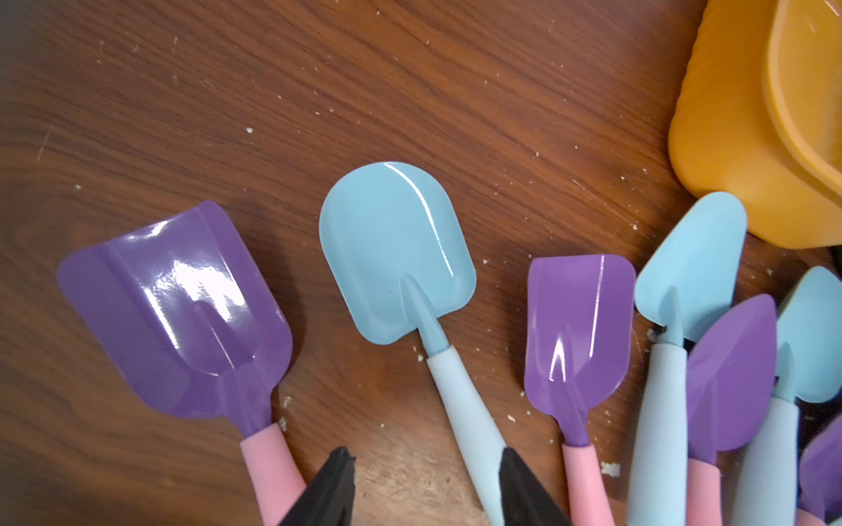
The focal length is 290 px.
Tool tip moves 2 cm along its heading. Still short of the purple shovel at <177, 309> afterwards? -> Yes
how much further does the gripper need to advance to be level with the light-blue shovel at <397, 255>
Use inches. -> 3.4 in from the fingertips.
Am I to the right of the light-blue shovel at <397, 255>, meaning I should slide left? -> Yes
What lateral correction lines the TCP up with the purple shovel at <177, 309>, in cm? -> Around 11.2 cm left.
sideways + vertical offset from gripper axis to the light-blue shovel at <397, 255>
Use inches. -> You'd move 0.5 in left and 0.9 in up.
